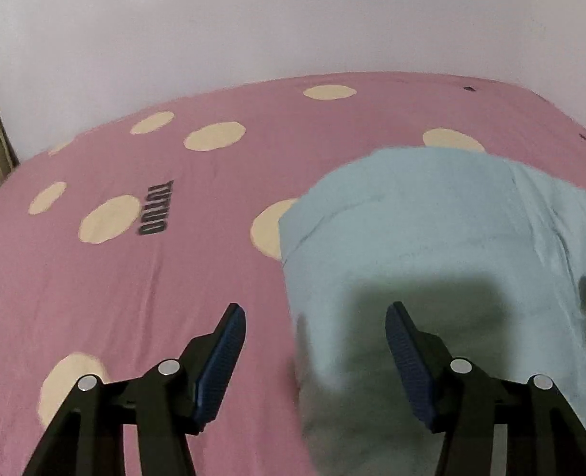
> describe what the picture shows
A pale blue-grey cloth lies on a pink surface with cream spots, with black gripper fingers reaching in from the bottom and a plain pale background behind.
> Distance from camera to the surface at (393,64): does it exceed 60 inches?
No.
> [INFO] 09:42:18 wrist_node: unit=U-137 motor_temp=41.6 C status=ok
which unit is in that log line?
U-137
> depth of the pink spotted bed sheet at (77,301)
9.9 inches.
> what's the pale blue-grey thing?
a piece of cloth
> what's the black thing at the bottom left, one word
gripper
